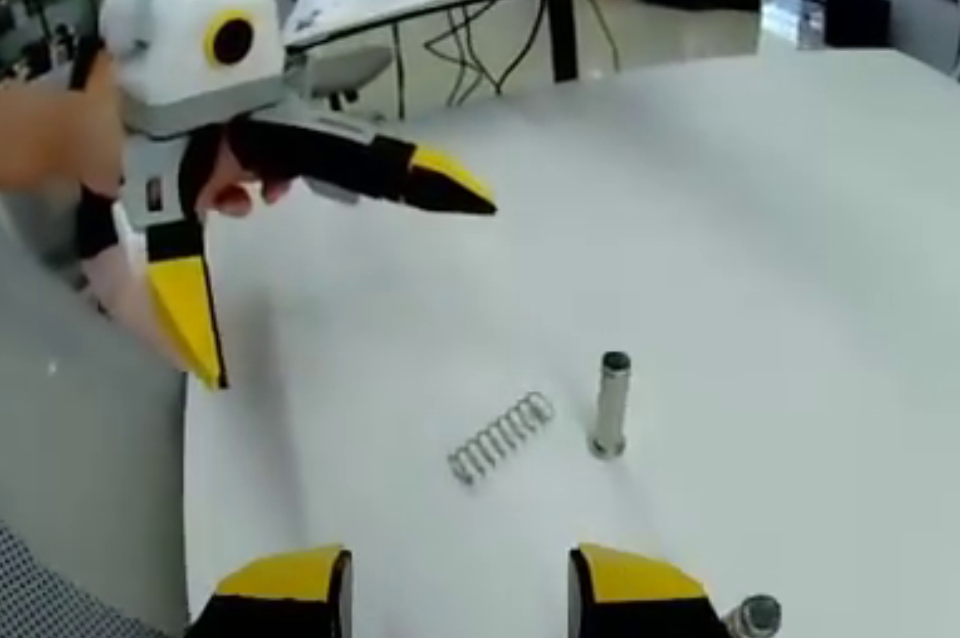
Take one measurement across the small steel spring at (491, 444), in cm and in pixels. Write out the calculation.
True span ≈ 5.7 cm
Endpoints: (456, 473), (549, 399)
Apparent span = √((549 − 456)² + (473 − 399)²) = 119 px
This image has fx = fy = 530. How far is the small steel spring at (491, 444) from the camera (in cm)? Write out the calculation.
Depth = focal length × true span / apparent span = 530 × 5.7 / 119 = 25.4 cm
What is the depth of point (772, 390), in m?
0.231
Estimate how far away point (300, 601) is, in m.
0.085
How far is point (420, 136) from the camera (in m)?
0.509
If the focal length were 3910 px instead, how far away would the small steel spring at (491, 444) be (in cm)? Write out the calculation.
Depth = focal length × true span / apparent span = 3910 × 5.7 / 119 = 187.3 cm
